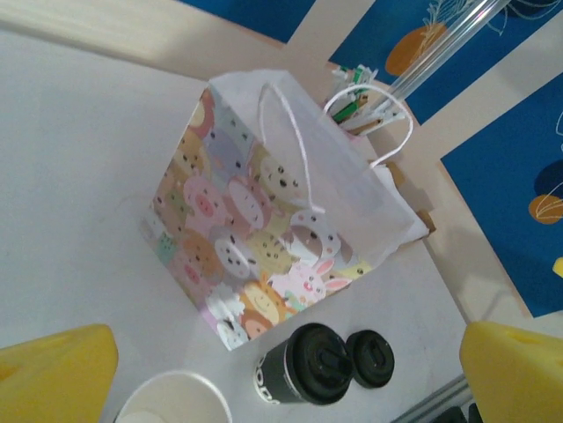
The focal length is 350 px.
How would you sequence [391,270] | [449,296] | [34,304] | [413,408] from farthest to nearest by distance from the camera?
1. [449,296]
2. [391,270]
3. [413,408]
4. [34,304]

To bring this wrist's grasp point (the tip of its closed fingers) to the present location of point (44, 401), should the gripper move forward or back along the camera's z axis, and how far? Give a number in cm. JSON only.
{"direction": "back", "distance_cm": 2.5}

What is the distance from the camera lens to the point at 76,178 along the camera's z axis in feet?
1.508

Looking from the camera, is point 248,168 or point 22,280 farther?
point 22,280

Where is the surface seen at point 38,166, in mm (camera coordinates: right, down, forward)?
(-313, -57, 439)

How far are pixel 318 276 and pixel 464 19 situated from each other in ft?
2.725

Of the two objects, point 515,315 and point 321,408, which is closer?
point 321,408

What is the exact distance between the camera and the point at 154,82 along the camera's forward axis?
636mm

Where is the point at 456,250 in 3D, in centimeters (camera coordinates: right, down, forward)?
(43.3, 9.8, 85.1)

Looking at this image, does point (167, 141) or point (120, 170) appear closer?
point (120, 170)

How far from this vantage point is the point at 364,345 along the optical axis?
54.6 cm

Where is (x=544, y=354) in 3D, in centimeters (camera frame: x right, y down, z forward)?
(5.4, 2.9, 7.0)

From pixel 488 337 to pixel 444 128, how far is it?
914 millimetres

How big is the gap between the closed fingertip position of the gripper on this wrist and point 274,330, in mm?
438

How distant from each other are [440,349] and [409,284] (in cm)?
14.0

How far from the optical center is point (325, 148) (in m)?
0.377

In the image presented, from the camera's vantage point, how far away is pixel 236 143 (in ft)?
0.972

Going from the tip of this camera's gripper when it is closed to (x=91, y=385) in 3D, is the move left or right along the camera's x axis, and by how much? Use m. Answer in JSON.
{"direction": "left", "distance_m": 0.048}

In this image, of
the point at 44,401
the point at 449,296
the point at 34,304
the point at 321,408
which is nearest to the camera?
the point at 44,401

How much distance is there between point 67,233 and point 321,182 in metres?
0.313

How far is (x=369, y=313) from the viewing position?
25.04 inches

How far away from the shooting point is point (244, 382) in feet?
1.456

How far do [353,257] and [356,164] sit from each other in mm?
125

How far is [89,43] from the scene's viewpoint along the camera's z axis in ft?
1.968

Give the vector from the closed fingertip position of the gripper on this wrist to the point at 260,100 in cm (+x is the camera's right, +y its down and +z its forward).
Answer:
(-2.1, -13.7, 22.7)

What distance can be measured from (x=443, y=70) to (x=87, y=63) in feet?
2.676

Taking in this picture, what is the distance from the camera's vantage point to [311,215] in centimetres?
28.2
